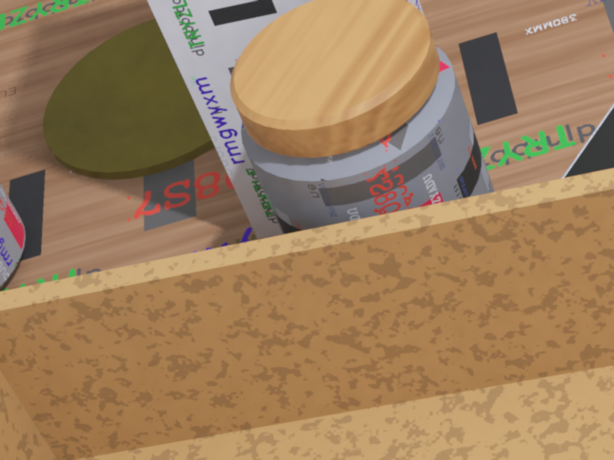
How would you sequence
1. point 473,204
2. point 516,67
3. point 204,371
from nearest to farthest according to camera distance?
1. point 473,204
2. point 204,371
3. point 516,67

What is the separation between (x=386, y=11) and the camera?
560mm

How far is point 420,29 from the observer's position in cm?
54.9

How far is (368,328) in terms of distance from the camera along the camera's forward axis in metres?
0.566

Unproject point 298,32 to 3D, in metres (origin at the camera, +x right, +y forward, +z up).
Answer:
(-0.003, 0.567, 0.060)

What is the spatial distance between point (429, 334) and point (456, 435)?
0.108ft

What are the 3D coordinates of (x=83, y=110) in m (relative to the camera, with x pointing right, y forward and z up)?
(-0.091, 0.758, 0.049)

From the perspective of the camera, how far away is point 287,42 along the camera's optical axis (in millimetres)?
565

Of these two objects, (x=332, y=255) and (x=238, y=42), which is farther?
(x=238, y=42)

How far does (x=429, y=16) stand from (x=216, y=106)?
140mm

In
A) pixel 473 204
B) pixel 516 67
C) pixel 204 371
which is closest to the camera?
pixel 473 204

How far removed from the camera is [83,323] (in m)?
0.570

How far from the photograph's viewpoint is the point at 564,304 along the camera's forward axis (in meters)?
0.555

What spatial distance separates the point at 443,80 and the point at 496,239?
0.175 ft

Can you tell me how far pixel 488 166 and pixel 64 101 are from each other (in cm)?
19.8

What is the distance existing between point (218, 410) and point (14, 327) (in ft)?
0.234

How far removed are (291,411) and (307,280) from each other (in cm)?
6.0

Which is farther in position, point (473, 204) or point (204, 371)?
point (204, 371)

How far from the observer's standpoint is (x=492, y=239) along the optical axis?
53.8cm

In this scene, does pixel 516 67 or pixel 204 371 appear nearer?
pixel 204 371

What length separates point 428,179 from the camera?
55.2cm

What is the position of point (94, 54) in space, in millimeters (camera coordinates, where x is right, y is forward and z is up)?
(-90, 785, 74)

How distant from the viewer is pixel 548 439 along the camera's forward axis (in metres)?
0.559
